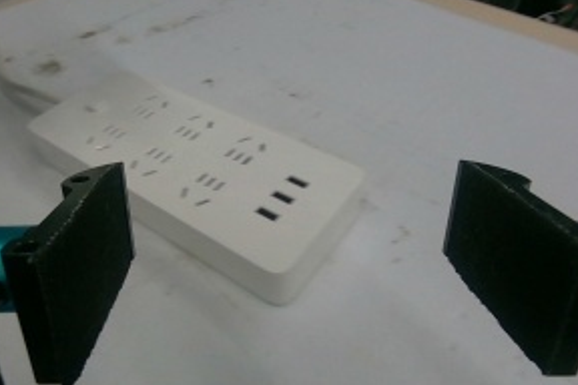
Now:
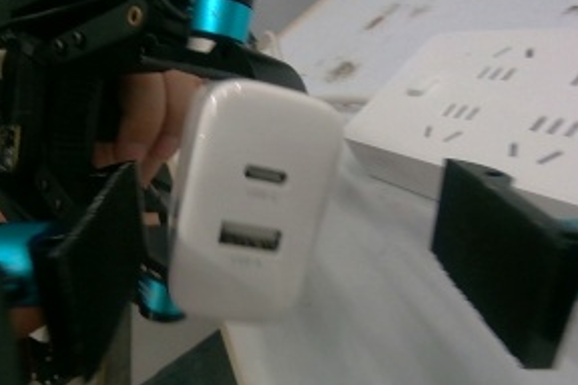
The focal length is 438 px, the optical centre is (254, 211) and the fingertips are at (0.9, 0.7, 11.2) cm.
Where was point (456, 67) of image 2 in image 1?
[123, 99]
